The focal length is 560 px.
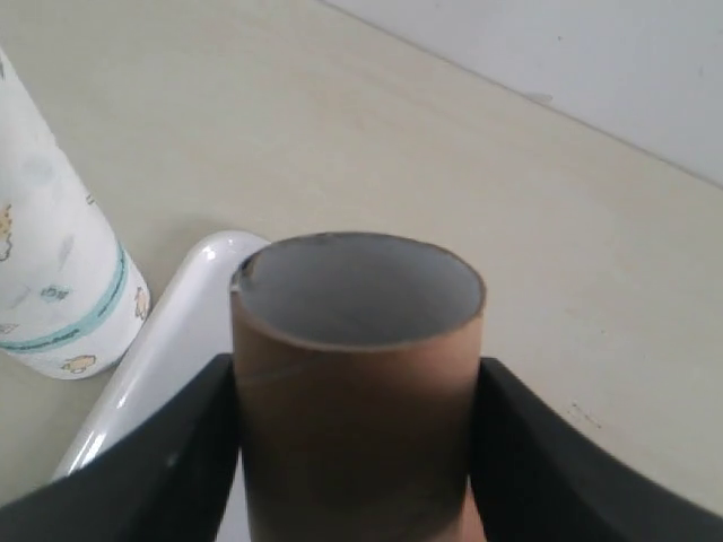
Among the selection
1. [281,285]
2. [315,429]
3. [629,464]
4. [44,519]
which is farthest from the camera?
[629,464]

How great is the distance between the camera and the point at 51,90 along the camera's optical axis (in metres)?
0.433

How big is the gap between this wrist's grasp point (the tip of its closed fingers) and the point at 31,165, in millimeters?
155

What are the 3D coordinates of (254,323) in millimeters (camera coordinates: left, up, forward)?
(17, -13, 92)

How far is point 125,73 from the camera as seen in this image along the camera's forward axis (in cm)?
44.9

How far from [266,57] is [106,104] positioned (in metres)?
0.133

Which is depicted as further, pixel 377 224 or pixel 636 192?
pixel 636 192

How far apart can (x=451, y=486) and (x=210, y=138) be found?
0.377 metres

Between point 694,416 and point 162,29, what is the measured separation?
0.501 meters

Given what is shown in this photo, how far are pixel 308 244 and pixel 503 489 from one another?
0.204 feet

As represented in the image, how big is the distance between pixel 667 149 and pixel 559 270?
152 millimetres

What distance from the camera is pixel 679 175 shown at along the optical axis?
471 millimetres

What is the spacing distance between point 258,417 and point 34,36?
477 millimetres

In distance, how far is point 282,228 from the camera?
406mm

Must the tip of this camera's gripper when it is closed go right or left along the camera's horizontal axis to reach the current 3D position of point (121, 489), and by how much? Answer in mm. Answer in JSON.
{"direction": "left", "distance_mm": 28}

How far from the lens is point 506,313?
0.397 m

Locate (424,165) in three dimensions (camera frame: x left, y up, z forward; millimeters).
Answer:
(-52, 66, 445)

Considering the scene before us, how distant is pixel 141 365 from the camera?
1.142 ft

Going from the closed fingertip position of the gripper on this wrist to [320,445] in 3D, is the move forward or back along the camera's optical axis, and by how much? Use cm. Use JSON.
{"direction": "back", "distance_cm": 3.0}

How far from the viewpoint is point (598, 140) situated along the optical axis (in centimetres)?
47.7

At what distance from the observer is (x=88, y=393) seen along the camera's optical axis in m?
0.342

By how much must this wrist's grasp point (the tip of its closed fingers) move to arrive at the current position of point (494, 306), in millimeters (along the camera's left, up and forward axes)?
(-97, -10, 278)

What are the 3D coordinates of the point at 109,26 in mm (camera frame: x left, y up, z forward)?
(209, 185, 468)

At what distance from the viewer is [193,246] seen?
0.391 metres

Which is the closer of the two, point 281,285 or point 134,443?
point 134,443

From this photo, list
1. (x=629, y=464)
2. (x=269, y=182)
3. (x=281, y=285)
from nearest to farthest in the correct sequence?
(x=281, y=285), (x=629, y=464), (x=269, y=182)

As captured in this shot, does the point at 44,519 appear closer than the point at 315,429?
Yes
